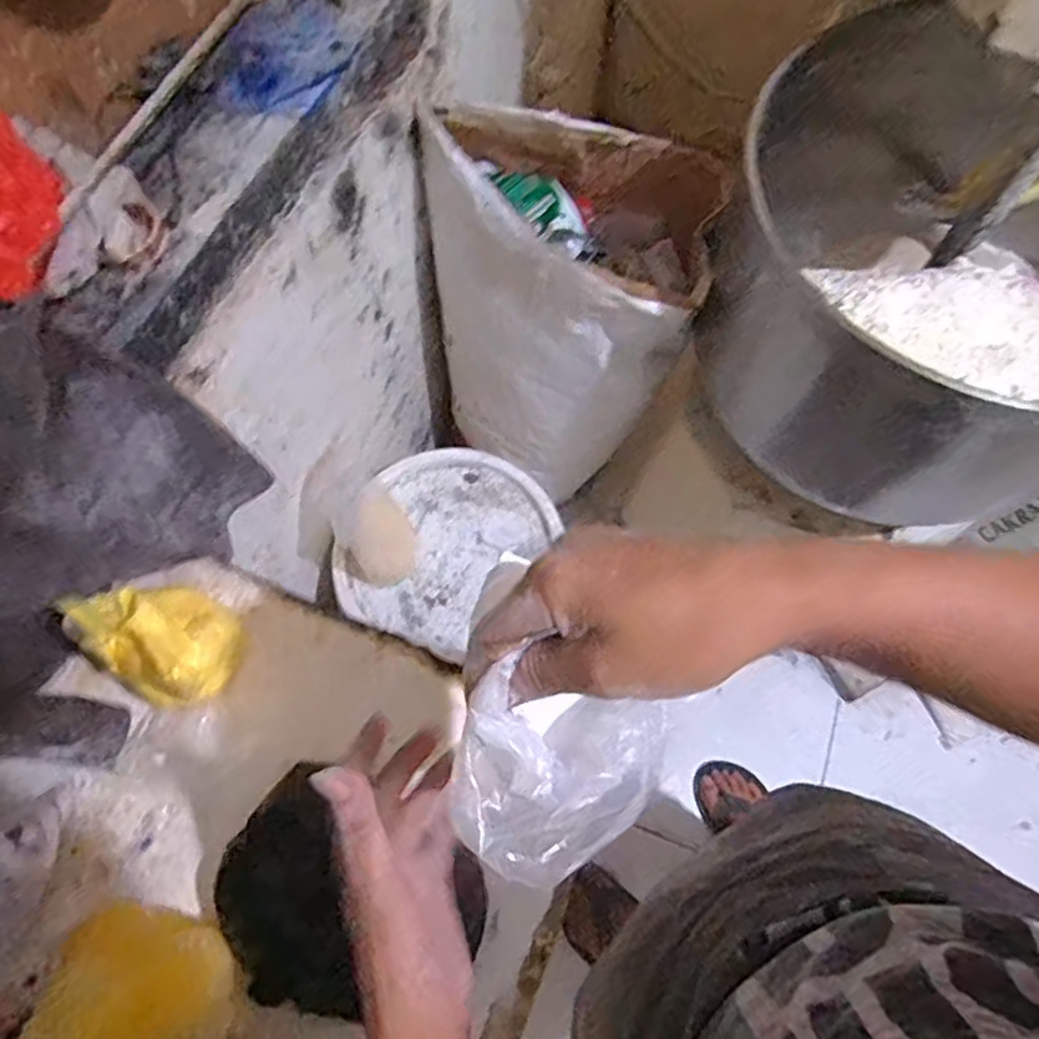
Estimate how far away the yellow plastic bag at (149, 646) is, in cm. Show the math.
Endpoints: (61, 626), (244, 630)
Physical size ≈ 12.8 cm
Size in pixels = √((244 − 61)² + (630 − 626)²) = 183 px
Focal length ≈ 700 px
Depth = focal length × physical size ÷ size in pixels = 700 × 12.8 ÷ 183 = 49.0 cm
